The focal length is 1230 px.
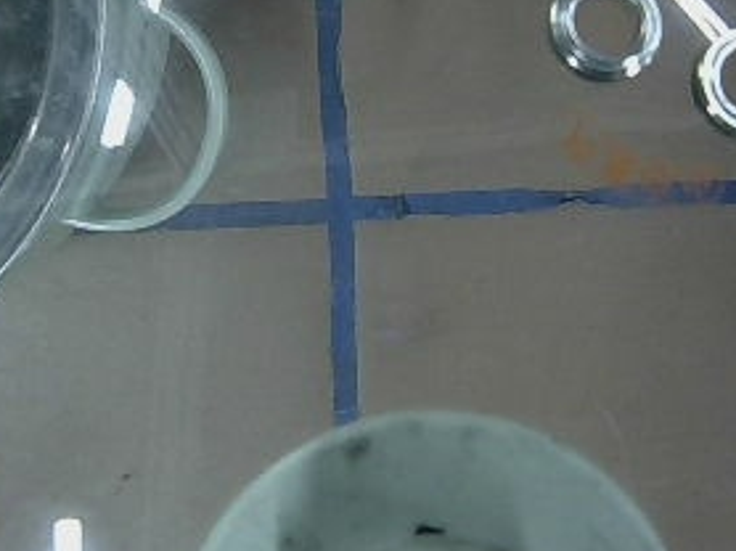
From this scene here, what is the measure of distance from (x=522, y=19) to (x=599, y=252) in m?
0.10

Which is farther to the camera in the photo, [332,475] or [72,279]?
[72,279]

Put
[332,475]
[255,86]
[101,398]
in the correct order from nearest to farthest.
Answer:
[332,475]
[255,86]
[101,398]

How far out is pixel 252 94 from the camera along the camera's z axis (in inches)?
18.36

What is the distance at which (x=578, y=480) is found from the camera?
0.540 feet

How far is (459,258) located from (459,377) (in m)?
0.05

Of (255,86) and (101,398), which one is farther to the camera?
(101,398)

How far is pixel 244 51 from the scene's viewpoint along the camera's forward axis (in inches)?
18.18

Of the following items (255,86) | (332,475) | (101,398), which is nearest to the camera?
(332,475)

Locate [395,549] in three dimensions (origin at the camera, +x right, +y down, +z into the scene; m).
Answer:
(0.003, 0.034, 0.152)

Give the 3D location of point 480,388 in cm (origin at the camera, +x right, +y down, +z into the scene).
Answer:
(4.5, 4.5, 50.0)

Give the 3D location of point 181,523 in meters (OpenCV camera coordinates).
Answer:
(-0.077, 0.102, 0.510)

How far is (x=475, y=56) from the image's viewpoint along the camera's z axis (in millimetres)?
466

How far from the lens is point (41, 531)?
1.671ft

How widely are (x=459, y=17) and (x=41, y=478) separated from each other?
25.0 cm

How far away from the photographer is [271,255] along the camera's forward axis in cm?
48.3

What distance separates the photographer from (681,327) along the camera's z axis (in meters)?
0.49

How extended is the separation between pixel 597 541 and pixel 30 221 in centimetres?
22.9

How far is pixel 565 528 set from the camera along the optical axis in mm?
161

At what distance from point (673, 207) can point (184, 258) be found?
19.3cm

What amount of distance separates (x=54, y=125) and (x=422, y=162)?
0.556 ft

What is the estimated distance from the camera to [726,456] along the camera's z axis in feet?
1.67
